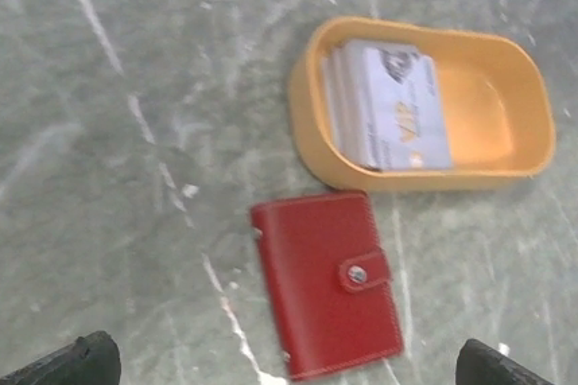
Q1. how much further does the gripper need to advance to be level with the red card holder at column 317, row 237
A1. 0.154 m or so.

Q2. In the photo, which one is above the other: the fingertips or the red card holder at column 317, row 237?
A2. In the photo, the red card holder at column 317, row 237 is above the fingertips.

